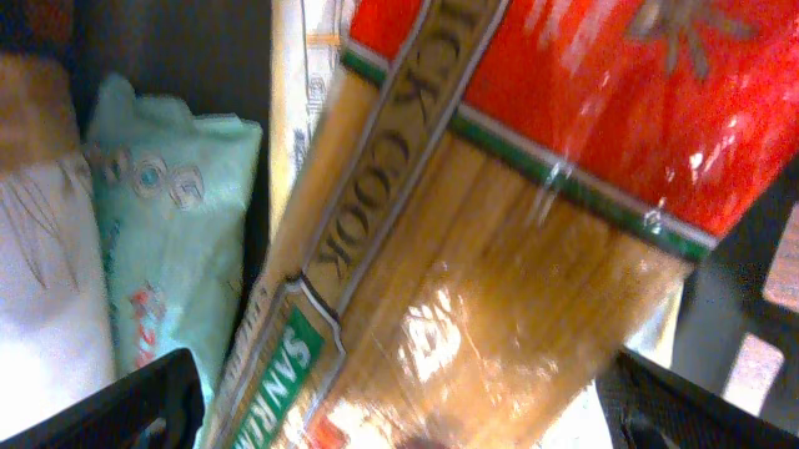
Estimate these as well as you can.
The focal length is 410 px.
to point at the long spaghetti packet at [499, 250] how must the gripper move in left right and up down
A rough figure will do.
Right: 18 mm and up: 37 mm.

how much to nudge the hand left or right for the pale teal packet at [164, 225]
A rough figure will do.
Left: 79 mm.

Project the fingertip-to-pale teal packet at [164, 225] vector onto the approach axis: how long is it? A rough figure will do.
51 mm.

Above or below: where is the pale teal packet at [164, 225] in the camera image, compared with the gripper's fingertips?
Above.

